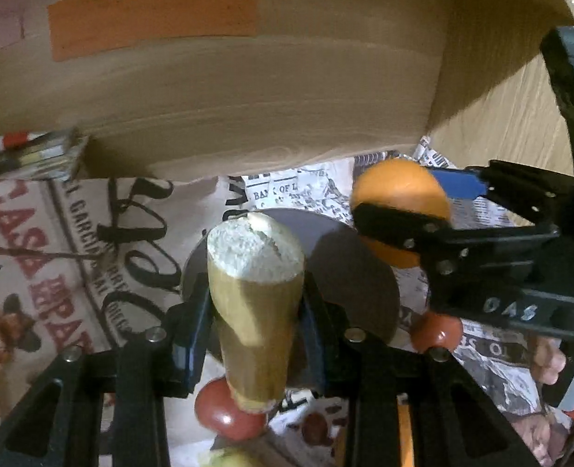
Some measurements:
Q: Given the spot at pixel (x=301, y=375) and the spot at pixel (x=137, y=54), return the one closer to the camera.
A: The spot at pixel (x=301, y=375).
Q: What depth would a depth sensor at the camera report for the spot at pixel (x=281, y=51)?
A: 260 mm.
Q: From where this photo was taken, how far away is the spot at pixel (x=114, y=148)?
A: 251 mm.
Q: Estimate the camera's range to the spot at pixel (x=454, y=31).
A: 298 mm.
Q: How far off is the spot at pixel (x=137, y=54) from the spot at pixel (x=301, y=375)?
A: 297 mm.
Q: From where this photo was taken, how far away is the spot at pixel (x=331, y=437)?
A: 169 mm.
